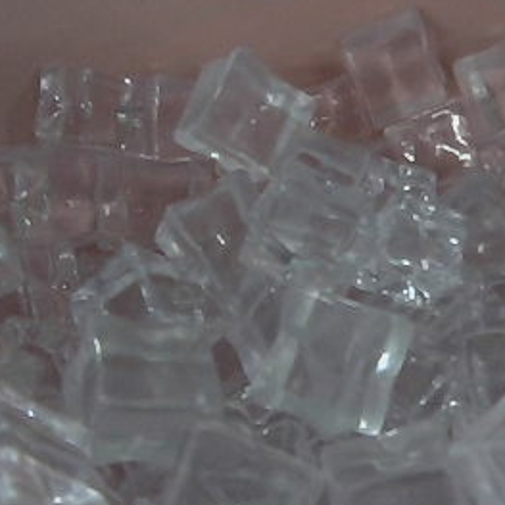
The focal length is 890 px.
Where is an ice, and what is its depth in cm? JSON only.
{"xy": [242, 112], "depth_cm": 20.7}
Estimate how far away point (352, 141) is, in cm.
21.9
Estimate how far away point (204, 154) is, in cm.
20.7
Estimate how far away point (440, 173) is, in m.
0.220
